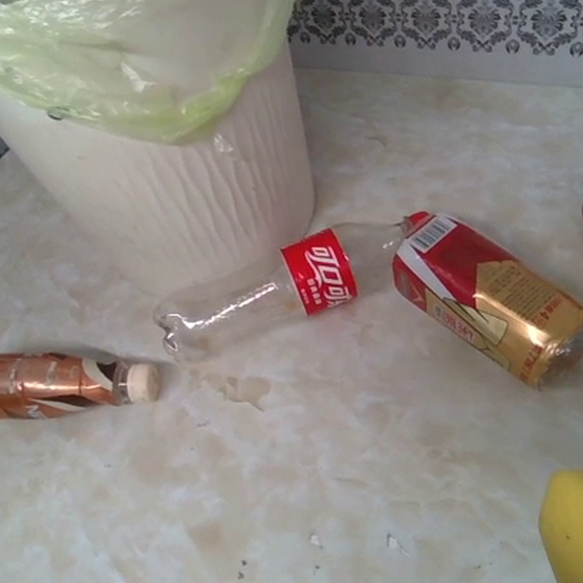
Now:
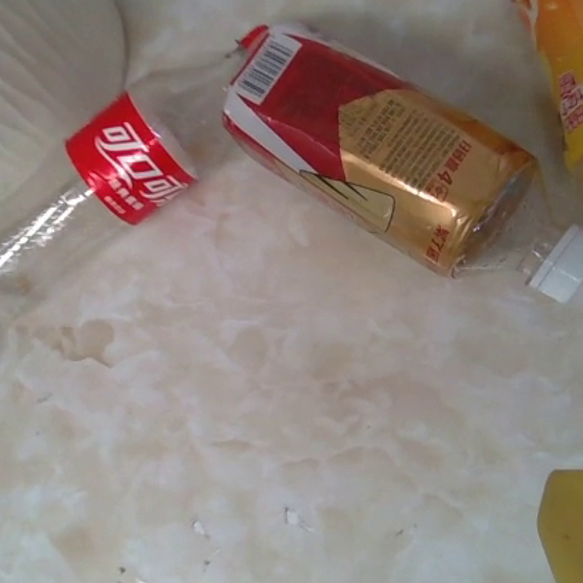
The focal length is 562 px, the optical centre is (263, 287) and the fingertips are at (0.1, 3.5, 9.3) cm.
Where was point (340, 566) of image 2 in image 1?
out of view
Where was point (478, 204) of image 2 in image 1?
[564, 334]
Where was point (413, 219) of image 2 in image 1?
[519, 337]
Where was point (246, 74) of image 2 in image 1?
[418, 234]
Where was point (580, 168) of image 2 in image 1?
out of view
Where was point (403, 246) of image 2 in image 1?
[505, 359]
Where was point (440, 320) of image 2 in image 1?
[522, 421]
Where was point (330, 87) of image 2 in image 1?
[473, 252]
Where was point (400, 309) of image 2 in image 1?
[493, 409]
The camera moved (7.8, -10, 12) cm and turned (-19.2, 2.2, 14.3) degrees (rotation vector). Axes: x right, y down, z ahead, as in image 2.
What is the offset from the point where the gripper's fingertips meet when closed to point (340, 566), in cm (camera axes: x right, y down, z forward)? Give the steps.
Match in image 1: out of view, so can't triangulate
Estimated depth ≈ 26.5 cm
Right of the camera ≈ 3.7 cm
Down from the camera ≈ 13.3 cm
Offset = (right, down, depth) - fingertips = (3.7, 13.3, 26.5) - (0.1, 3.5, 9.3) = (3.6, 9.8, 17.2) cm
Would the fingertips close on that exact spot? no
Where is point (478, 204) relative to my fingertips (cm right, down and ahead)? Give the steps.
Match in image 1: (564, 334)
Lens distortion: small
With the camera's turn undone = (564, 334) rotated by (19.2, -2.2, -14.3) degrees = (530, 68)
Disparity in y = 68 - 204 = -136 px
Pixels from centre = 68 - 287 = -219 px
Depth = (focal length · move down - pixels from centre · move ahead) / disparity = (562 · (-10) - (-219) · 12) / (-136) = (-5620 - (-2628)) / (-136) = -2992 / (-136) = 22.0 cm
Right of the camera = (x - centre x) · depth / focal length = (478 - 263) · 22.0 / 562 = 8.4 cm
Down from the camera = (y - centre y) · depth / focal length = (204 - 287) · 22.0 / 562 = -3.2 cm
Offset = (right, down, depth) - fingertips = (8.4, -3.2, 22.0) - (0.1, 3.5, 9.3) = (8.3, -6.7, 12.7) cm
Would the fingertips close on that exact spot? no
